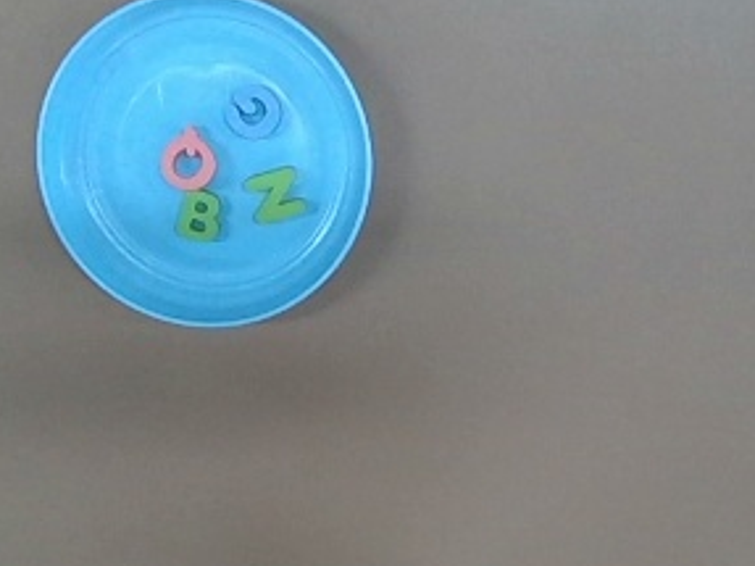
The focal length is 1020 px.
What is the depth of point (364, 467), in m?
0.66
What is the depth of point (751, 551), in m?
0.66
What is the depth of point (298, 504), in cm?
66.6
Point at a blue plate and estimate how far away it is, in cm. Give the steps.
Pixel: (206, 148)
Opposite edges: (38, 157), (372, 157)
Size in the image = 372 − 38 = 334 px
True size ≈ 19.7 cm
Distance = focal length × true size ÷ size in the image = 1020 × 19.7 ÷ 334 = 60.2 cm
